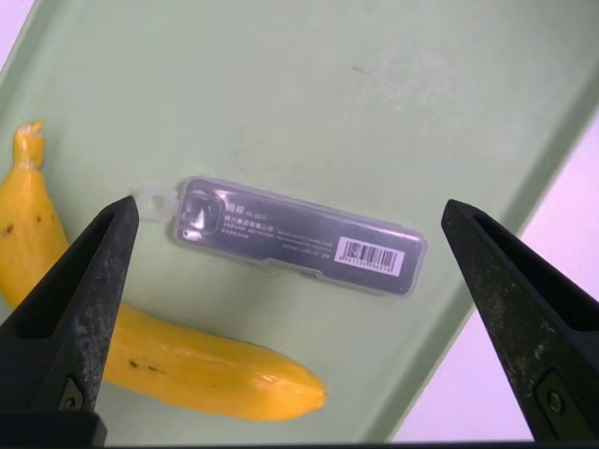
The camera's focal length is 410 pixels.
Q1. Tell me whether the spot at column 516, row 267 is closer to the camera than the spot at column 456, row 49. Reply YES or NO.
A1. YES

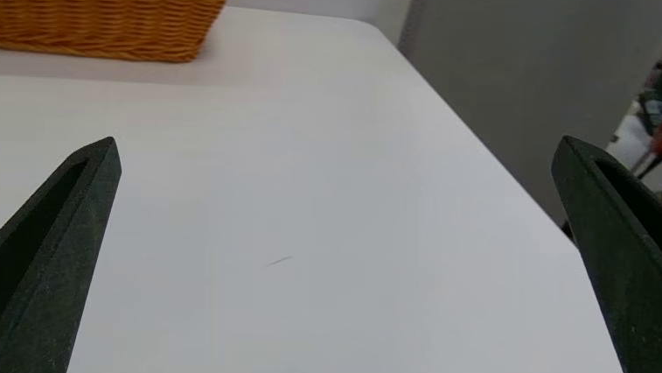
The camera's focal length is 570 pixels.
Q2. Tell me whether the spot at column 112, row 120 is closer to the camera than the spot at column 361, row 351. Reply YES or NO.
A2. NO

